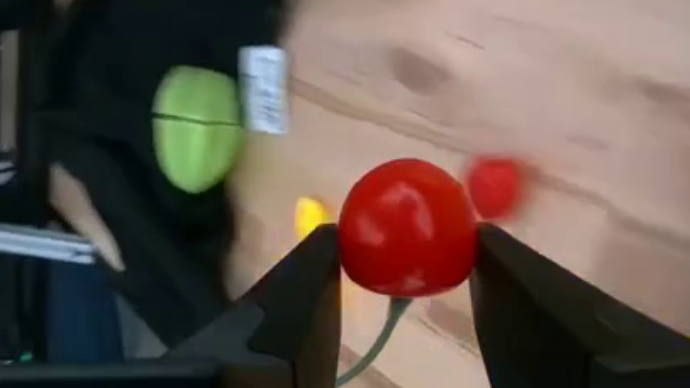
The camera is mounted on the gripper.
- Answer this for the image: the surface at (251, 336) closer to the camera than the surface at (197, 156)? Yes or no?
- Yes
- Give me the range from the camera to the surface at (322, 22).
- 29 centimetres
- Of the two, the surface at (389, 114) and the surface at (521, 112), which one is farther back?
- The surface at (389, 114)
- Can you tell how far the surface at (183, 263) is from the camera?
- 37 centimetres
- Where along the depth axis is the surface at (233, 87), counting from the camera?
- 34 centimetres
